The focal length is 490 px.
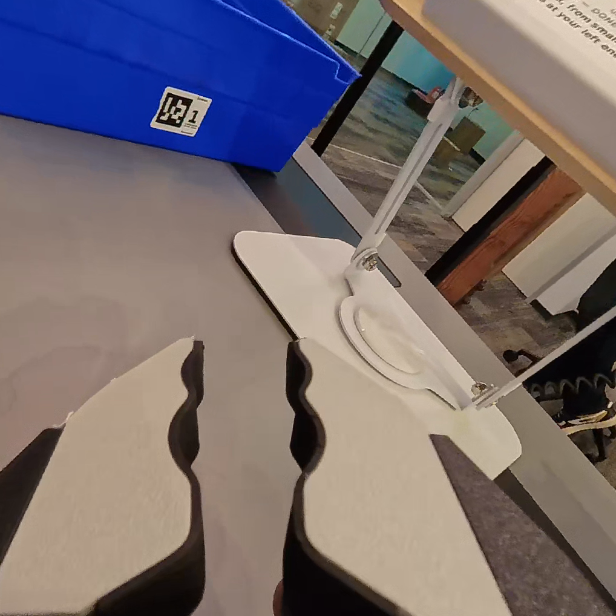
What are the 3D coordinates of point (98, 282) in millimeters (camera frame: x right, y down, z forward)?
(-105, -11, 234)

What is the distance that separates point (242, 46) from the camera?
0.351m

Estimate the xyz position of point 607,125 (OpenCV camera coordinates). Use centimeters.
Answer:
(12.1, -7.1, 23.8)

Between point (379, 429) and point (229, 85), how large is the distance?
0.336 m

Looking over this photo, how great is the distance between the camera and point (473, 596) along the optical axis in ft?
0.207

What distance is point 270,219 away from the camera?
407mm

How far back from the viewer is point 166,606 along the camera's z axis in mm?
62

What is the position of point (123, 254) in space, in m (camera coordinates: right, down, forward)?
(-0.102, -0.027, 0.261)

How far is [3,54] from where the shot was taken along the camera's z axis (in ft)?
0.866

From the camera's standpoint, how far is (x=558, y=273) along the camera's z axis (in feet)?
12.334

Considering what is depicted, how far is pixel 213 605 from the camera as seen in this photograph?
150 mm

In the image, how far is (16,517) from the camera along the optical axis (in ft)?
0.212

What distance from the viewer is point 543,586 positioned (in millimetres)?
66
